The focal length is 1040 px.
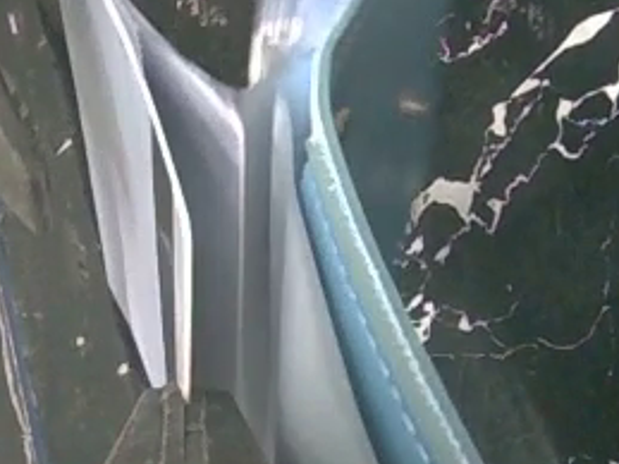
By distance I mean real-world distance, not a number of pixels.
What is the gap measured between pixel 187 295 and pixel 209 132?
0.87 inches

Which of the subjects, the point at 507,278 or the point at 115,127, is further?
the point at 507,278

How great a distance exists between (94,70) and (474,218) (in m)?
0.124

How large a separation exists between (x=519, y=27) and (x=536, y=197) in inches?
1.60

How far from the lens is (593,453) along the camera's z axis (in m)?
0.223

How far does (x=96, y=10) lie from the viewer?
0.147 meters

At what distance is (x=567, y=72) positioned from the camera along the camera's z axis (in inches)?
9.38

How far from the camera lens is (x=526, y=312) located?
239mm

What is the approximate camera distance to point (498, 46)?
0.252 meters

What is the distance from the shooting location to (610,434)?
0.726 feet

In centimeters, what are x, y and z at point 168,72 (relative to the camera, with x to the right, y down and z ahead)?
(-1.9, -2.1, 14.0)

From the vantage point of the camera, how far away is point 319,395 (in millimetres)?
129

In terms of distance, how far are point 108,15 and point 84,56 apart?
0.012m

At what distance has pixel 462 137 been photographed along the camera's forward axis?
0.257m

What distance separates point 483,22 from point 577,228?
0.057 metres

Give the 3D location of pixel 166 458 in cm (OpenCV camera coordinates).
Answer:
(-1.6, 2.5, 11.1)

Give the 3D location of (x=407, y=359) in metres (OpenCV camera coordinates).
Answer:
(0.011, 0.015, 0.119)

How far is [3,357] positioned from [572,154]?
0.847ft

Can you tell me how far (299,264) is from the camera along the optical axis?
133 mm
